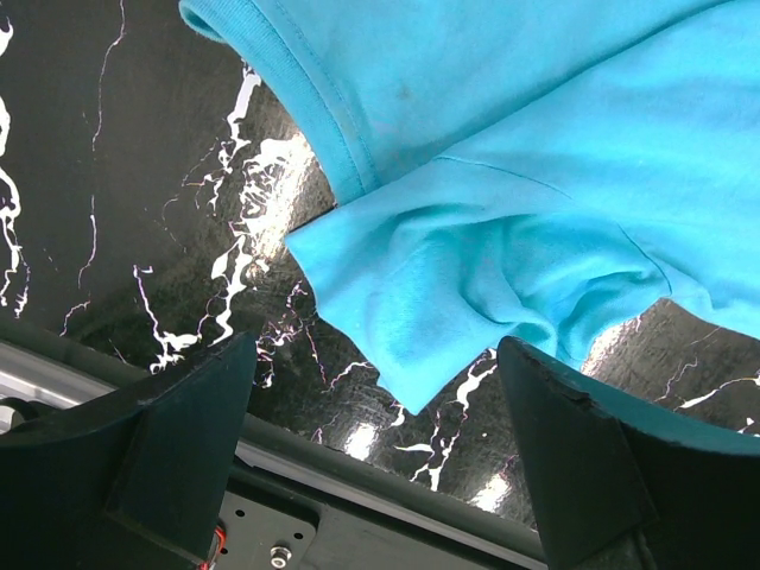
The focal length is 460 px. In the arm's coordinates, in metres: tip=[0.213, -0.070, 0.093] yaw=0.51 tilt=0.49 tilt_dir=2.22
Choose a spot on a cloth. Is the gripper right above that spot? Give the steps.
Cloth: pixel (542, 163)
Going straight down, the gripper lands at: (387, 280)
Error right in the image ≈ 0.062 m
Error up in the image ≈ 0.053 m
Image right, in the arm's axes = (cos(yaw), sin(yaw)) = (cos(0.51), sin(0.51)) = (0.873, 0.488)
Image up, in the arm's axes = (-sin(yaw), cos(yaw)) = (-0.488, 0.873)
Move = error right × image right + error up × image up = 0.062 × (0.873, 0.488) + 0.053 × (-0.488, 0.873) = (0.028, 0.077) m
Target = tip + move = (0.213, -0.070) + (0.028, 0.077) = (0.241, 0.007) m
Length of the move = √(0.028² + 0.077²) = 0.082 m
Lined up (within 0.02 m)? 0.082 ≥ 0.02, so no
